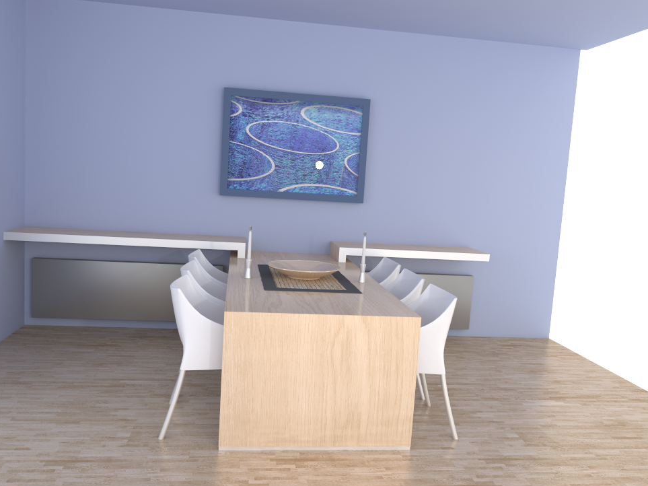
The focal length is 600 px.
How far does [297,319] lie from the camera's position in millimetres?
2981

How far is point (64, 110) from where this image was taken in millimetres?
4900

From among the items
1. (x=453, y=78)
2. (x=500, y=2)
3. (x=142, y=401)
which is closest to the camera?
(x=142, y=401)

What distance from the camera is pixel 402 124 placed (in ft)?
17.4

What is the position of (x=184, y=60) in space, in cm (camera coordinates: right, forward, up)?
(-117, 499, 152)

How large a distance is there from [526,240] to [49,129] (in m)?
4.31

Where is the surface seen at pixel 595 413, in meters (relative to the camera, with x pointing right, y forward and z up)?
(1.75, 3.85, -1.10)

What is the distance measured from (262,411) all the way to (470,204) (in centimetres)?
321

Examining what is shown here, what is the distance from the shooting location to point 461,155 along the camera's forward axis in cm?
542

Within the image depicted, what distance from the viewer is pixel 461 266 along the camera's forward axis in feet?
18.2

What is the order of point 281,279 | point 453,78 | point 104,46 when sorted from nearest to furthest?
point 281,279
point 104,46
point 453,78

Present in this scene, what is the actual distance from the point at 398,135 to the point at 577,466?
3.14 metres

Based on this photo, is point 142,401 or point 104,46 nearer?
point 142,401

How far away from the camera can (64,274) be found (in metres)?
4.97

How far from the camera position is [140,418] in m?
3.33

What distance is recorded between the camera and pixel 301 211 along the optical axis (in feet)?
17.3

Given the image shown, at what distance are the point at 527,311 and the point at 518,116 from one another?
1.83 m

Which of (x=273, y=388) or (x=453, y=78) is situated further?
(x=453, y=78)

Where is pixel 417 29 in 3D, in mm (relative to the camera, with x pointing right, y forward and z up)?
(798, 5112, 1818)

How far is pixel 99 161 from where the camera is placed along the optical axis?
498 centimetres

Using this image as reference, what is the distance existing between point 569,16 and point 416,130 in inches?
58.9

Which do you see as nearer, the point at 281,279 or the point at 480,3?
the point at 281,279

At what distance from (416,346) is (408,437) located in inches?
19.2
